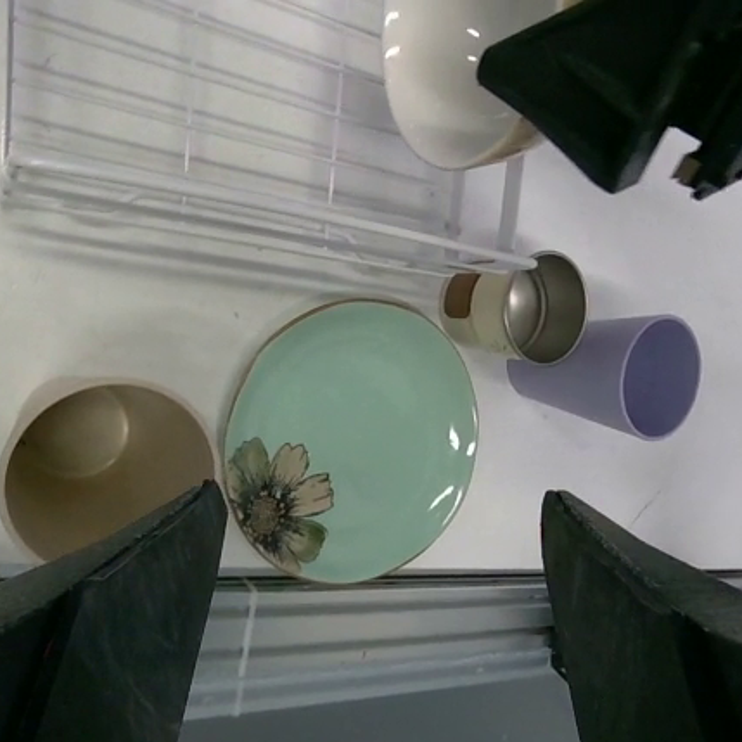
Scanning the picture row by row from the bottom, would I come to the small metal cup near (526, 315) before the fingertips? Nope.
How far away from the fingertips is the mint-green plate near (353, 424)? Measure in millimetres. approx 328 millimetres
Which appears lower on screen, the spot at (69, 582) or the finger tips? In the photo, the spot at (69, 582) appears lower than the finger tips.
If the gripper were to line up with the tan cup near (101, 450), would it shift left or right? Left, I think.
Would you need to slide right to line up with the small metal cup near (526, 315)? yep
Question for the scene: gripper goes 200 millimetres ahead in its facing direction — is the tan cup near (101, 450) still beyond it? nope
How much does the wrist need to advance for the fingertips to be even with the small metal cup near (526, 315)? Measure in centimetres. Looks like 30.6 centimetres.
